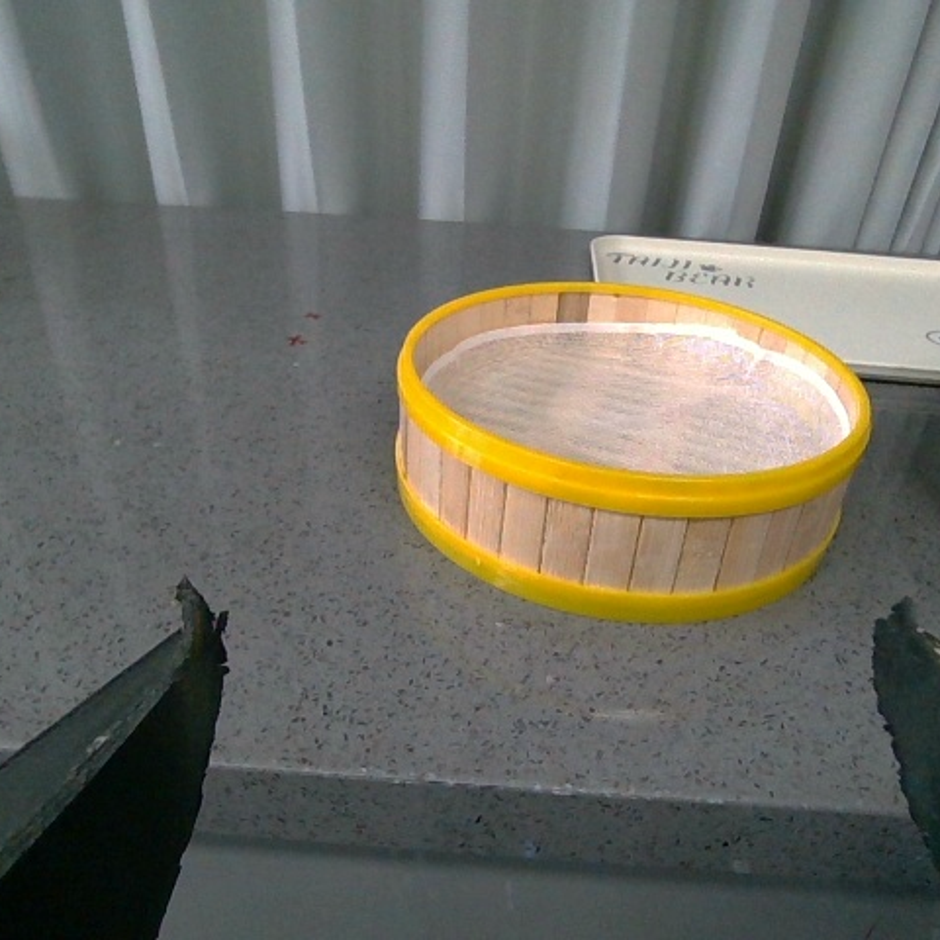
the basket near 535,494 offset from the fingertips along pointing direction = 175 mm
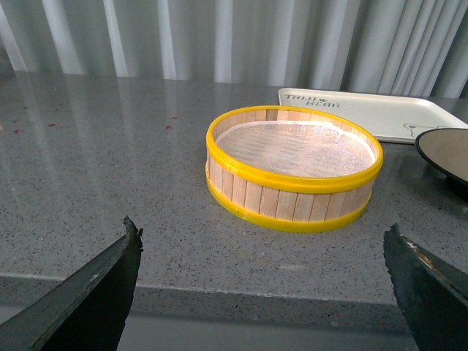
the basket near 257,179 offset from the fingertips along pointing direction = 174 mm
